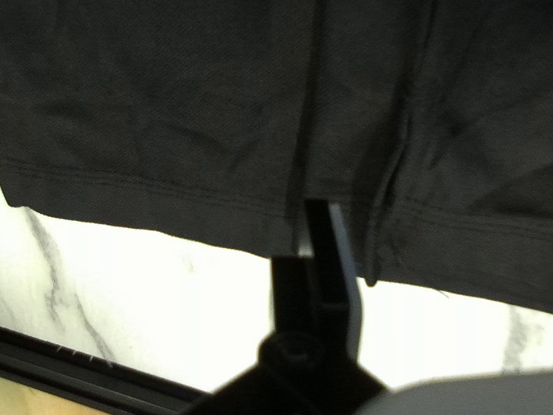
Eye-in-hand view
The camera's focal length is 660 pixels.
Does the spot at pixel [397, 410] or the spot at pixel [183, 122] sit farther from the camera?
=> spot at pixel [183, 122]
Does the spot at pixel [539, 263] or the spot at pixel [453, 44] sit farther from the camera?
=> spot at pixel [539, 263]
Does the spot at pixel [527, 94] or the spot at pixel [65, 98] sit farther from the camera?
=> spot at pixel [65, 98]
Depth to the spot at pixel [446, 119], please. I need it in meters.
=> 0.191
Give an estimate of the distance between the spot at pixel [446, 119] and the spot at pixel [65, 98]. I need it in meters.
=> 0.126
